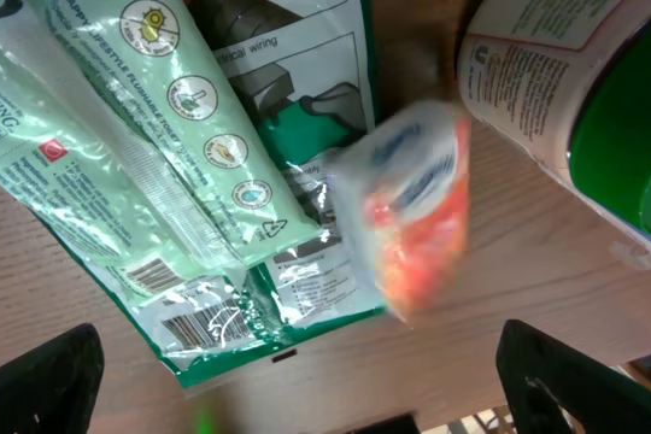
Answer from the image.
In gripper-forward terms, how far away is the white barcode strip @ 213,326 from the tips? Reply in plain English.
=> Around 8.5 cm forward.
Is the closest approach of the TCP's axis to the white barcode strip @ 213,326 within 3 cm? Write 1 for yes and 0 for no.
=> 0
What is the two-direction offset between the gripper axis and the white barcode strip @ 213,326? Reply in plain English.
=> Go 4.1 cm left and 6.2 cm down.
